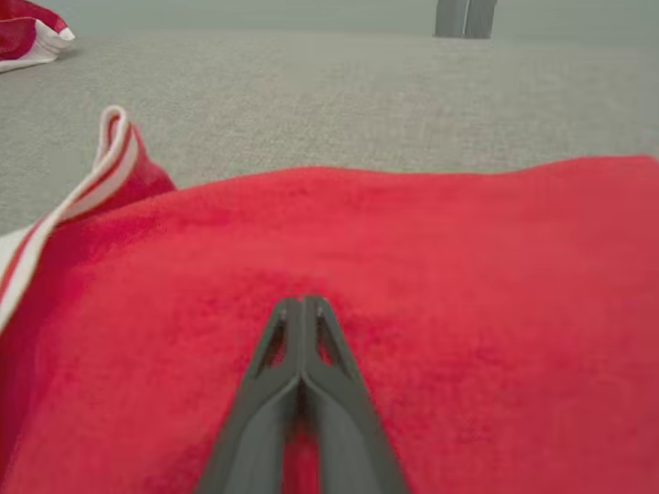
**is the spot at pixel [111, 88] further away than 600 mm from cam
Answer yes or no.**
no

**What depth does the camera see the spot at pixel [196, 78] at? (Unit: millimeters)**
288 mm

**depth check: the spot at pixel [415, 26] vs the spot at pixel [620, 117], which is farther**
the spot at pixel [415, 26]

**between the spot at pixel [95, 94] and the spot at pixel [269, 151] which is further from camera**
the spot at pixel [95, 94]

**Find the distance between the spot at pixel [415, 26] and the spot at pixel [95, 94]. (Unit: millimeters)**
494 mm

**Say whether the spot at pixel [496, 112] is located less than 480 mm from the camera that shot this. Answer yes or no.**
yes

